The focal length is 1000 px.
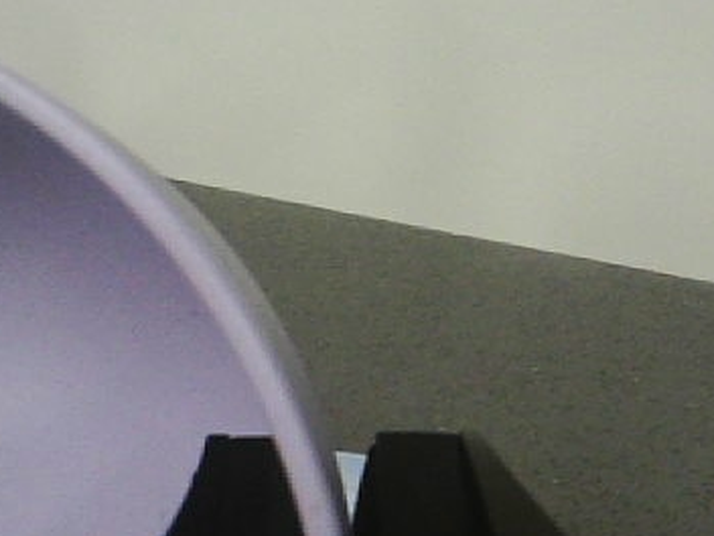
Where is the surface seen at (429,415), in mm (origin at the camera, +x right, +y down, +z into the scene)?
(43, 87, 592)

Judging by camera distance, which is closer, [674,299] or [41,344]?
[41,344]

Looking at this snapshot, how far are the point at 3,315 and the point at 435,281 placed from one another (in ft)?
1.88

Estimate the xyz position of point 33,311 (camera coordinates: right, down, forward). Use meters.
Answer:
(-0.049, 0.007, 0.152)

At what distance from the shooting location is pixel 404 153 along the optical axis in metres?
0.76

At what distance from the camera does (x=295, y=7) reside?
735 millimetres

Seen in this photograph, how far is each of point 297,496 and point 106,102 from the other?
798 millimetres

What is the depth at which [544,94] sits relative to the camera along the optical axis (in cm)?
69.4

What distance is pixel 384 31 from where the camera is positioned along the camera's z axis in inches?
28.23

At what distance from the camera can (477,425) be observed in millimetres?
583

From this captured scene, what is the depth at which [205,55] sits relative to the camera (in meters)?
0.79

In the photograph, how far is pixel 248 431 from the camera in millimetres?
140

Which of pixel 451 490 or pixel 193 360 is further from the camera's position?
pixel 193 360

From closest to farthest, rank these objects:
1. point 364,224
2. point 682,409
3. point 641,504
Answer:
point 641,504 < point 682,409 < point 364,224

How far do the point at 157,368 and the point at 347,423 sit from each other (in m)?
0.44

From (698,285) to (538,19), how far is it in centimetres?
21.8

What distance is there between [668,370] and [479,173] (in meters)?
0.20

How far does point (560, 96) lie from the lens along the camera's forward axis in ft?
2.27

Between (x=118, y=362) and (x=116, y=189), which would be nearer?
(x=116, y=189)

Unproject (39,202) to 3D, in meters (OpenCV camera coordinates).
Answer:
(-0.044, -0.009, 0.139)

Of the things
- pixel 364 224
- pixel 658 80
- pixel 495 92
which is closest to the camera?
pixel 658 80

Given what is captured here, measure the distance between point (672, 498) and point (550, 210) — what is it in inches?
10.15

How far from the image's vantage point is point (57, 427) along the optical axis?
0.16 metres
